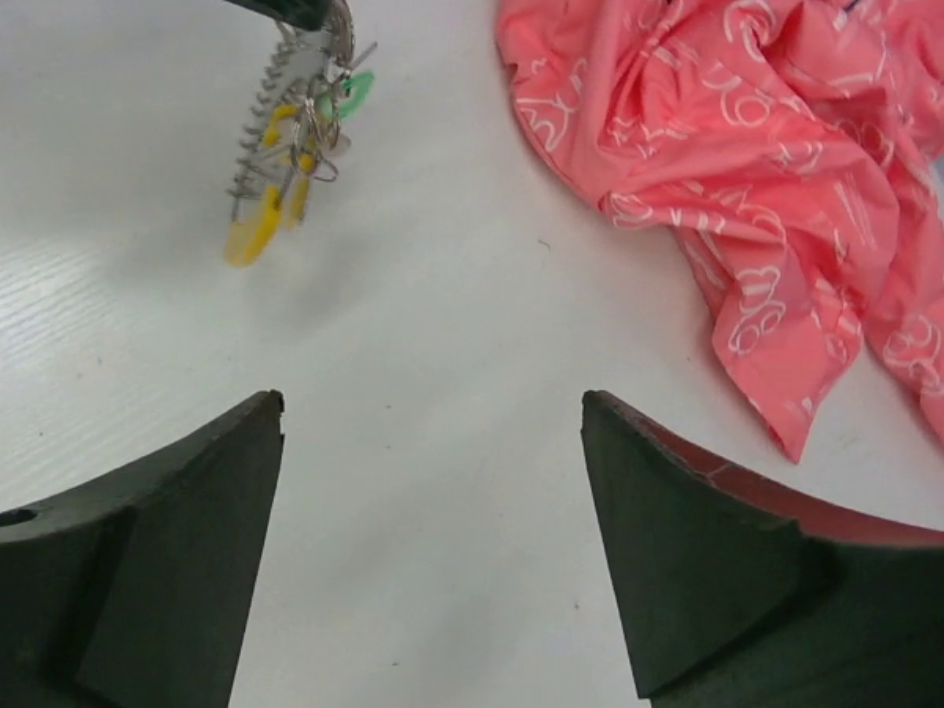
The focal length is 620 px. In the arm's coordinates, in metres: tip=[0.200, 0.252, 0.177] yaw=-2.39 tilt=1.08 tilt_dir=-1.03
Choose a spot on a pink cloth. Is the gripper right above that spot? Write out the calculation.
Pink cloth: pixel (743, 101)
Where the gripper would land: (312, 414)
Error right in the picture ≈ 0.235 m
Error up in the picture ≈ 0.183 m
Picture right, in the arm's axes = (cos(yaw), sin(yaw)) = (cos(-2.39), sin(-2.39)) = (-0.731, -0.683)
Picture up, in the arm's axes = (-sin(yaw), cos(yaw)) = (0.683, -0.731)
Move = error right * picture right + error up * picture up = 0.235 * (-0.731, -0.683) + 0.183 * (0.683, -0.731) = (-0.047, -0.294) m
Target = tip + move = (0.200, 0.252) + (-0.047, -0.294) = (0.153, -0.042) m
Distance to move = sqrt((-0.047)^2 + (-0.294)^2) = 0.298 m
Lined up (within 0.02 m)? 0.298 >= 0.02, so no
